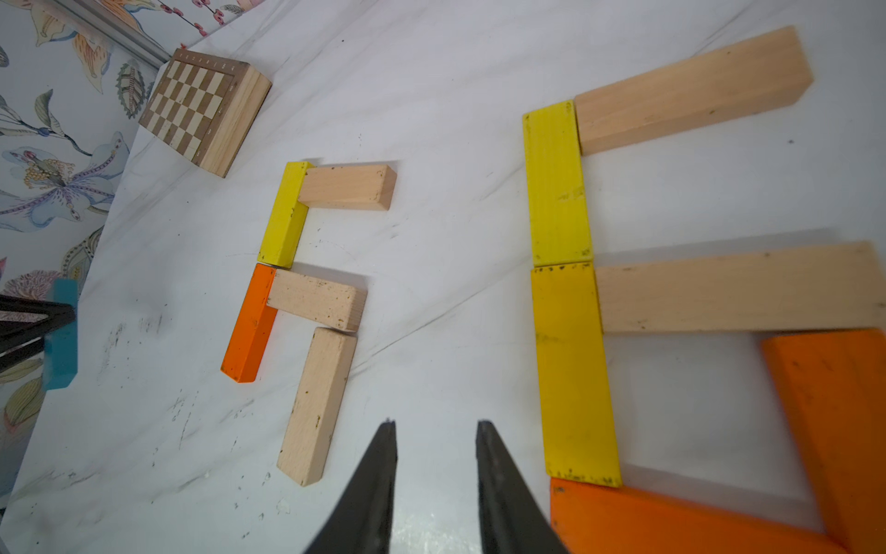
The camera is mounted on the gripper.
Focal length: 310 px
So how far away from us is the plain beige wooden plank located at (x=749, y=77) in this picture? 14.1 centimetres
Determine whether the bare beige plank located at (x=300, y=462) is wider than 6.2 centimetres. No
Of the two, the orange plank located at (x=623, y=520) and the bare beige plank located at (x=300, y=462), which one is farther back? The bare beige plank
